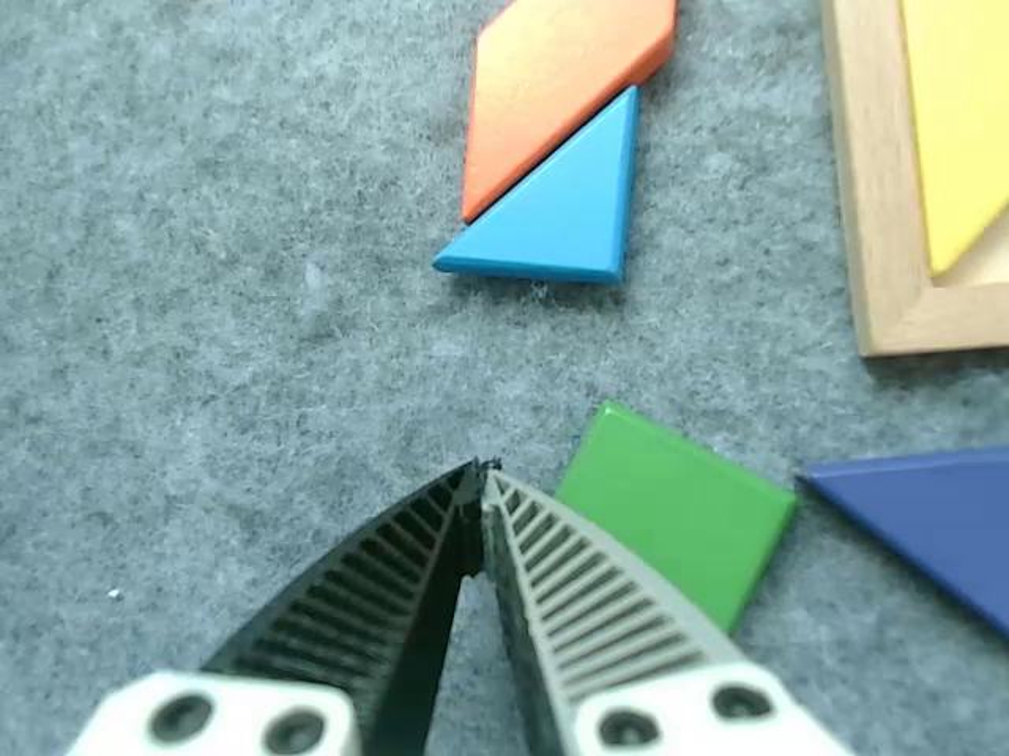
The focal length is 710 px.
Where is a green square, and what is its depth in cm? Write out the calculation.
Position in the image: (678, 511)
Opposite edges: (569, 463), (765, 564)
Size in pixels = √((765 - 569)² + (564 - 463)²) = 220 px
Real size ≈ 3.6 cm
Distance from the camera = focal length · real size / size in pixels = 710 · 3.6 / 220 = 11.6 cm
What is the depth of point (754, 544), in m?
0.116
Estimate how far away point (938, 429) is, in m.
0.120
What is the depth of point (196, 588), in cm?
14.3
